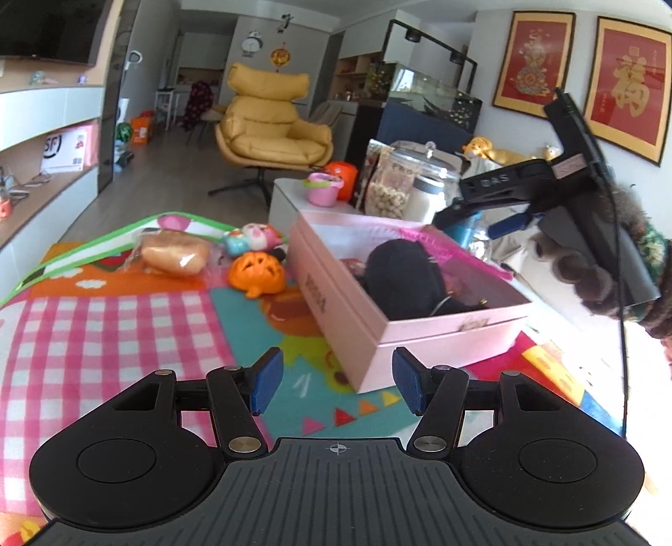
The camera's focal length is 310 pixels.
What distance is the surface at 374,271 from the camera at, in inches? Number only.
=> 11.2
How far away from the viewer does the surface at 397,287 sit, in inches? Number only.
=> 10.5
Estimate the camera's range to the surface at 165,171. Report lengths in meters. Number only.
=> 2.333
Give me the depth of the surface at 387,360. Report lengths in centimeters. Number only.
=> 20.9
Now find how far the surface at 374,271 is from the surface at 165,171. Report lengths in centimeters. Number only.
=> 270.8
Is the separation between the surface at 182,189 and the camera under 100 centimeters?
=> nope
